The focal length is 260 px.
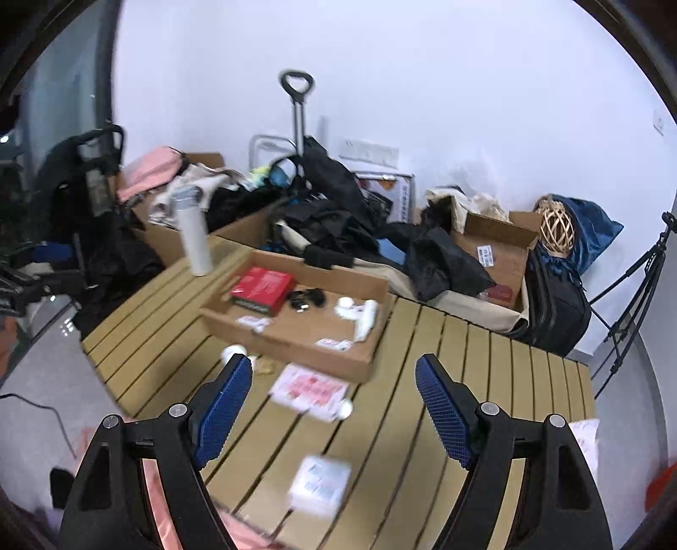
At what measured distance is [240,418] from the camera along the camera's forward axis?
34.6cm

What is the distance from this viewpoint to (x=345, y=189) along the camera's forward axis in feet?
2.773

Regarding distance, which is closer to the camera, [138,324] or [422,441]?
[422,441]

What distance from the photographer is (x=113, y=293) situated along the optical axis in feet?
2.342

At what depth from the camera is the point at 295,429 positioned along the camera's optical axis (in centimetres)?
34.0

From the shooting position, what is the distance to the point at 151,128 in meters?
1.142

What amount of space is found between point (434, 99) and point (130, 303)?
1147mm

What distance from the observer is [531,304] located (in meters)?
0.536

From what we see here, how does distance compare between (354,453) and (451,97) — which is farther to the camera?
(451,97)

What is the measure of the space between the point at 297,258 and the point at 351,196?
1.347 feet

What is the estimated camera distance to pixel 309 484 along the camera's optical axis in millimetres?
246

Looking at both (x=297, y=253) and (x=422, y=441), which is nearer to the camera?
(x=422, y=441)

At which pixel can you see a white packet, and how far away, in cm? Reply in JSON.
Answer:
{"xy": [320, 485], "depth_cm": 24.6}

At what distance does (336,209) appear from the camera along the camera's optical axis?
31.52 inches

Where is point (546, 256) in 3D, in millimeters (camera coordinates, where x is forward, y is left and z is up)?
(665, -725, 105)

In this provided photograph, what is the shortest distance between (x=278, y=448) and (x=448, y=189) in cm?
85.1

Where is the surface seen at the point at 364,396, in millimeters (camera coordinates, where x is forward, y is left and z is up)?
(393, -50, -176)

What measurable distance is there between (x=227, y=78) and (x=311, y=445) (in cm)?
153.3
